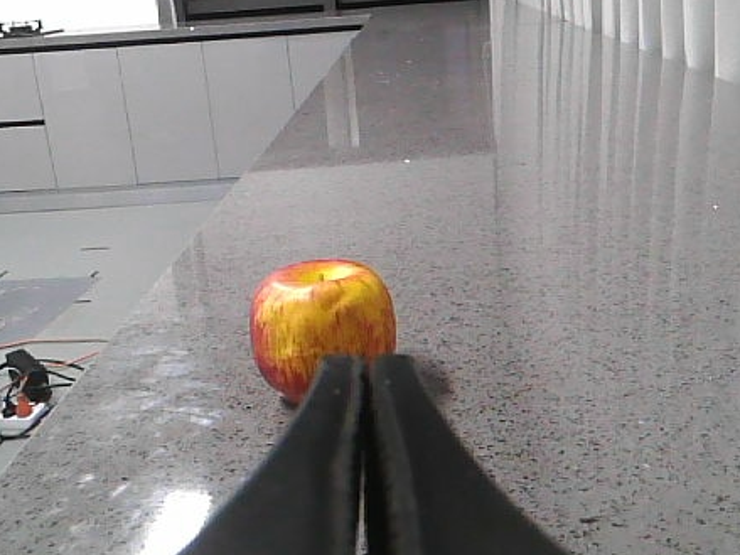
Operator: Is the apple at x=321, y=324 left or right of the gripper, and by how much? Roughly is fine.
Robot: 2 centimetres left
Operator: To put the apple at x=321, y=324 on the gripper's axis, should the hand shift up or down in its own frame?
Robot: down
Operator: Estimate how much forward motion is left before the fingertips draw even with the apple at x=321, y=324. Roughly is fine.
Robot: 24 centimetres
